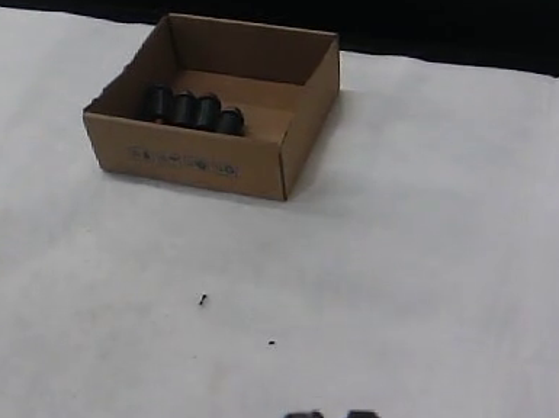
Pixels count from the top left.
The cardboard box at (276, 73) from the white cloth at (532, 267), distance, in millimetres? I get 276 mm.
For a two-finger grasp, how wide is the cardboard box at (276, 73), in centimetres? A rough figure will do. I'd estimate 16 cm.
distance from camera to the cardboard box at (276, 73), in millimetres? The depth is 595 mm.
